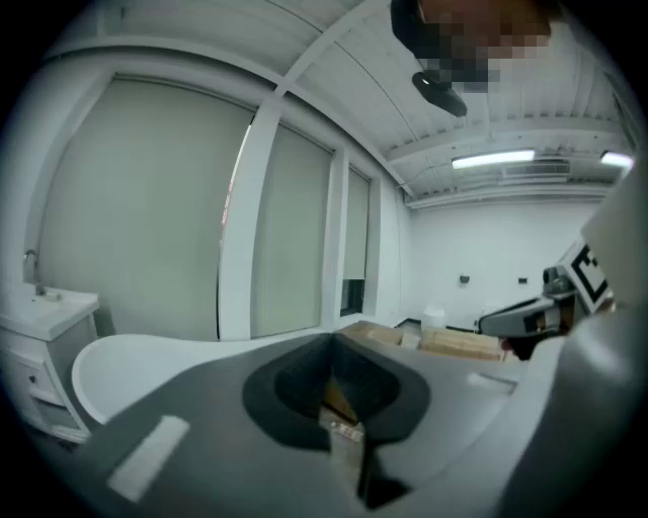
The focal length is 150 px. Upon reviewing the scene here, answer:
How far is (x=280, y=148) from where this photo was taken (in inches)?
52.08

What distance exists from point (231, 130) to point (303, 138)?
0.831m

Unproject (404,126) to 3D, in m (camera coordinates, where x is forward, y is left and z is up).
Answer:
(1.559, -1.055, 1.819)

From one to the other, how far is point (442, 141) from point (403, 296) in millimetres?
3185

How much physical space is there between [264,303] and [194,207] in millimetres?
974

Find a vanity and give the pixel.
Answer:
(42,317)

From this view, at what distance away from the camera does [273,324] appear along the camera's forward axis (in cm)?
138.2

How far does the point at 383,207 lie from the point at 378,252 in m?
0.790

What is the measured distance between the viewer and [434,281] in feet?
10.668

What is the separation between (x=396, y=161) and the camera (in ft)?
6.777

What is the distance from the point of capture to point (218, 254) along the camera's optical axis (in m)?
1.019

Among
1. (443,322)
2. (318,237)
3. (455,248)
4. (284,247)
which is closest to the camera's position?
(284,247)

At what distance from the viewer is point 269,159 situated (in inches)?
49.44

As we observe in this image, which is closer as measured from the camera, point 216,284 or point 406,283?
point 216,284

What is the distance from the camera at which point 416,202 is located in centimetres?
323.4

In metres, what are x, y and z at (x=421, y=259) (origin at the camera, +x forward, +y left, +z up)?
(3.498, -2.384, 0.003)

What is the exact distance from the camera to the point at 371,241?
2.515 metres
